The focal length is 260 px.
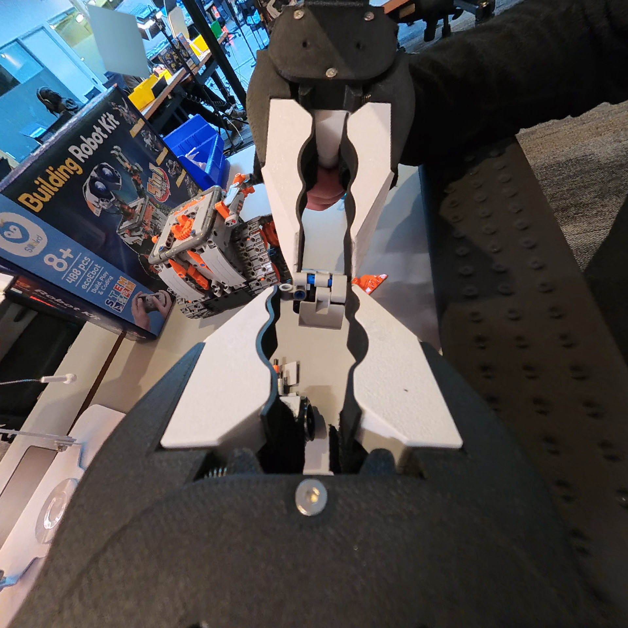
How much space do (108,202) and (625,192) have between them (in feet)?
5.084

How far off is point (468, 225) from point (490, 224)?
0.017 m

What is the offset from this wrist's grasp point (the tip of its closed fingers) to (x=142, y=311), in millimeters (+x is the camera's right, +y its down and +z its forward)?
(-257, 12, 242)

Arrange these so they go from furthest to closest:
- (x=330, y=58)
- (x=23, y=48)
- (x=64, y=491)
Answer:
(x=23, y=48) > (x=64, y=491) > (x=330, y=58)

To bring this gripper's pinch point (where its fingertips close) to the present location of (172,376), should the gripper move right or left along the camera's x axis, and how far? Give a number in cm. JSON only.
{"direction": "left", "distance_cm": 4.3}

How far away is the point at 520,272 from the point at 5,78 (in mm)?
7844

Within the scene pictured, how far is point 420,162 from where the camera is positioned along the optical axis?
1.002 feet

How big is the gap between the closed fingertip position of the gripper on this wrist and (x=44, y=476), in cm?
48.2

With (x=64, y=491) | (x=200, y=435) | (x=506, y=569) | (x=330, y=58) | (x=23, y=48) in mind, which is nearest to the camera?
(x=506, y=569)

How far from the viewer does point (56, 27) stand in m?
4.619

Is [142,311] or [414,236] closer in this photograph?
[414,236]

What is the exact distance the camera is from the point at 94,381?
43.0 centimetres

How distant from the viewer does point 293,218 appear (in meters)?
0.141

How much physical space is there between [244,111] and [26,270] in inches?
146.69

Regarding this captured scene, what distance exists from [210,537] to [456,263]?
25.3 cm

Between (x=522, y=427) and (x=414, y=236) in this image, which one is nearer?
(x=522, y=427)

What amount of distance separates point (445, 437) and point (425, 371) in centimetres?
2.2

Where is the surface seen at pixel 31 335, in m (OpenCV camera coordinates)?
(-1.205, 0.093, 1.124)

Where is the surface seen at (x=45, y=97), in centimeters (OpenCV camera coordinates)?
(-341.4, -274.9, 335.2)

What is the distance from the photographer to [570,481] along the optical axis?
14.1cm

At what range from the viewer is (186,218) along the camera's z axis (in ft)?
0.980

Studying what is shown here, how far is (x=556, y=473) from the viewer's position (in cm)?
14.6

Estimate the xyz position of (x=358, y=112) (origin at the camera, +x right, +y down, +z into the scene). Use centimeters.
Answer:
(2.5, -11.3, 14.8)

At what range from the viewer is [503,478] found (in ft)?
0.182

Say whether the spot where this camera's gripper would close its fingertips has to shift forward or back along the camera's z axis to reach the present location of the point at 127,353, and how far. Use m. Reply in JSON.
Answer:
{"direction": "forward", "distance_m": 0.280}

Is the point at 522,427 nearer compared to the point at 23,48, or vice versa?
the point at 522,427

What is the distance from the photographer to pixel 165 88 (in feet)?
6.864
